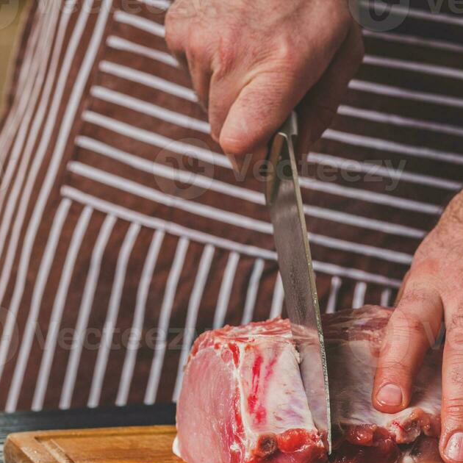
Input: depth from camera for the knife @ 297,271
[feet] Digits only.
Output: 3.5
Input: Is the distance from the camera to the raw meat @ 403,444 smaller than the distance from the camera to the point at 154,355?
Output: yes
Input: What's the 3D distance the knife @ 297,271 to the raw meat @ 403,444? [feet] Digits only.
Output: 0.4
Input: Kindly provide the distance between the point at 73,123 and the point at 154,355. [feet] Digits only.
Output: 0.7
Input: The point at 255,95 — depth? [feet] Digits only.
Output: 3.7
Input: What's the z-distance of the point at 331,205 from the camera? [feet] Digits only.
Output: 4.4
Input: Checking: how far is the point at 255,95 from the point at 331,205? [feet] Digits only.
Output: 0.7
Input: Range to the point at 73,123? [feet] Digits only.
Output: 4.6
